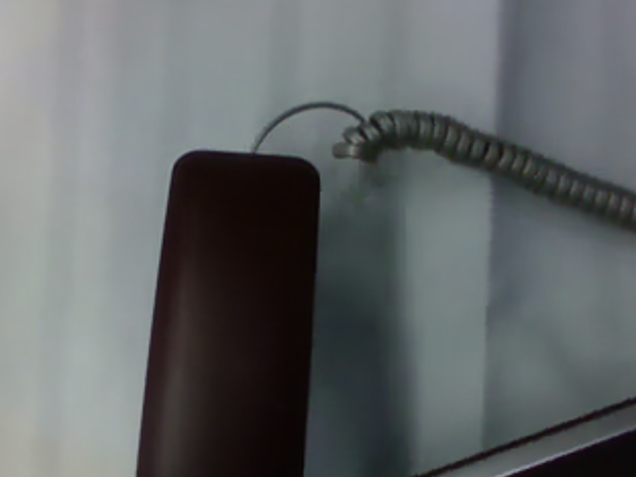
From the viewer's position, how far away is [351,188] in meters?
0.335

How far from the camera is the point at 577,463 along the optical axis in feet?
0.994

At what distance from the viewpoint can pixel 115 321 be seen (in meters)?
0.322

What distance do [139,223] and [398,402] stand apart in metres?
0.112

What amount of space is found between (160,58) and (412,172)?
3.97 inches

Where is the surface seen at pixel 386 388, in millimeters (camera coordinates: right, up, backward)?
(24, -53, -328)

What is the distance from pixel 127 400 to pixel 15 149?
99 mm

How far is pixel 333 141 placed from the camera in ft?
1.105

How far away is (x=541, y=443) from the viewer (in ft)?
1.004

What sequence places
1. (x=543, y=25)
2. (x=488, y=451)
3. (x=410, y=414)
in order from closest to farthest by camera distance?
(x=488, y=451)
(x=410, y=414)
(x=543, y=25)

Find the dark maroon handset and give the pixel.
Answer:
(227, 341)

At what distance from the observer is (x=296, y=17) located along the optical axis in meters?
0.341

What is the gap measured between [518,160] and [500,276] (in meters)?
0.042

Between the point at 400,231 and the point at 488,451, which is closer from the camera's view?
the point at 488,451

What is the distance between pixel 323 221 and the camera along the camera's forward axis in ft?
1.094

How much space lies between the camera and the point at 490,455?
0.306 meters

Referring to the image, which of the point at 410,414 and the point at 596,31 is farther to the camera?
the point at 596,31

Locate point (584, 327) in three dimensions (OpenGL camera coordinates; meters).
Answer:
(0.094, -0.032, -0.337)
